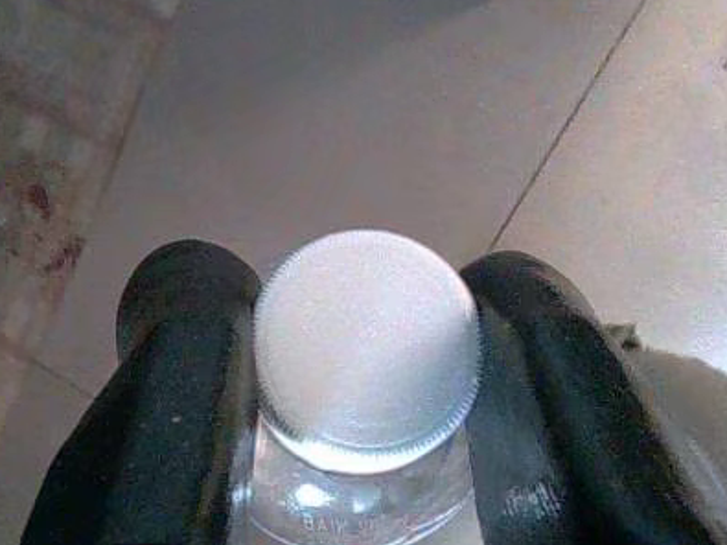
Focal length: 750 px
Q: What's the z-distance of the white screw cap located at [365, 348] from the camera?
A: About 0.089 m.
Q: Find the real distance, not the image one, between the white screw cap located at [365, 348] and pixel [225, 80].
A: About 0.635 m.
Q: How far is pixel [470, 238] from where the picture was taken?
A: About 0.679 m.
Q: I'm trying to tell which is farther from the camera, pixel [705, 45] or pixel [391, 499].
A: Pixel [705, 45].
